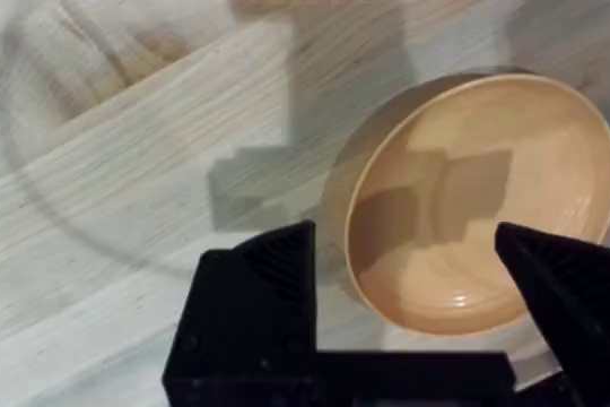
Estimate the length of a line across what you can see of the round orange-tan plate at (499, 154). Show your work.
Actual span ≈ 17.6 cm
Edges: (373, 308), (585, 98)
Apparent span = √((585 − 373)² + (308 − 98)²) = 298 px
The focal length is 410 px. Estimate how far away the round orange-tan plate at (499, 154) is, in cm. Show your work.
Depth = focal length × actual span ÷ apparent span = 410 × 17.6 ÷ 298 = 24.2 cm
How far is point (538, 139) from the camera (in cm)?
26.2
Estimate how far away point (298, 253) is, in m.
0.159
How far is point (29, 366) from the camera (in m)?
0.268
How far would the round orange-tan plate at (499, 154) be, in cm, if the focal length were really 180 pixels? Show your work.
Depth = focal length × actual span ÷ apparent span = 180 × 17.6 ÷ 298 = 10.6 cm
